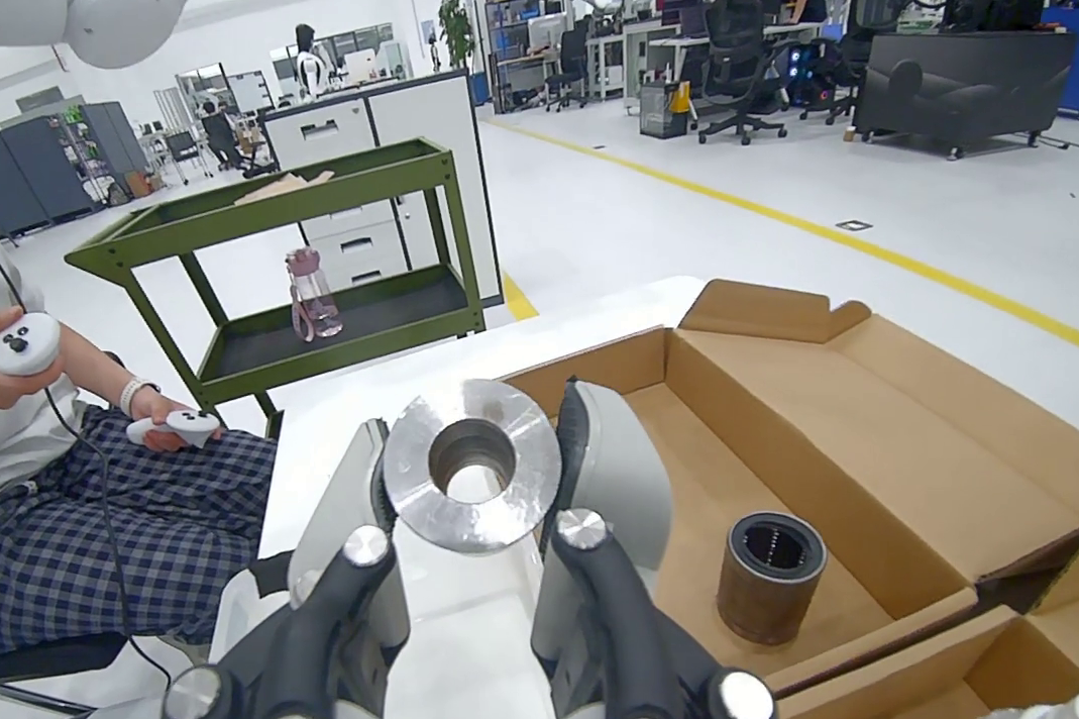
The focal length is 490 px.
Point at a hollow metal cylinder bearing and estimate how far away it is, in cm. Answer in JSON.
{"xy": [492, 425], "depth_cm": 11.1}
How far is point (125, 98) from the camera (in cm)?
524.4
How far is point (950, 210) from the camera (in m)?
2.08
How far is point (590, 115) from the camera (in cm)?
532.6
